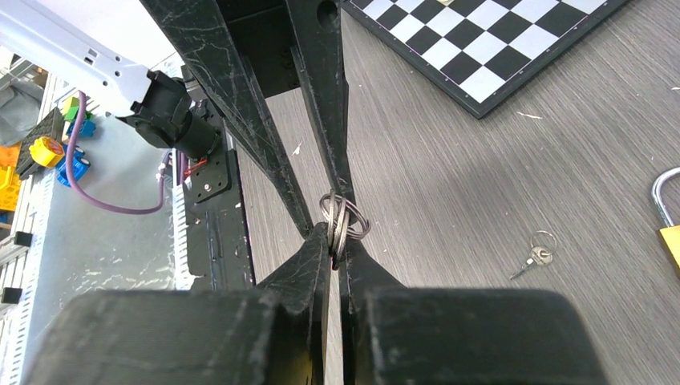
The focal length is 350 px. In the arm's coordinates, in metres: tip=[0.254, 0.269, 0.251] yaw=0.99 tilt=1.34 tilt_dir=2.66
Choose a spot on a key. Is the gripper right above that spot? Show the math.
Key: pixel (539, 257)
Where the gripper would land: (430, 303)
Error right in the picture ≈ 0.105 m
Error up in the picture ≈ 0.035 m
Picture right, in the arm's axes = (cos(yaw), sin(yaw)) = (cos(0.99), sin(0.99)) = (0.549, 0.836)
Picture up, in the arm's axes = (-sin(yaw), cos(yaw)) = (-0.836, 0.549)
Move = error right · picture right + error up · picture up = 0.105 · (0.549, 0.836) + 0.035 · (-0.836, 0.549) = (0.028, 0.107) m
Target = tip + move = (0.254, 0.269) + (0.028, 0.107) = (0.282, 0.376) m
Distance to move = √(0.028² + 0.107²) = 0.111 m
Lined up (within 0.02 m)? 0.111 ≥ 0.02, so no
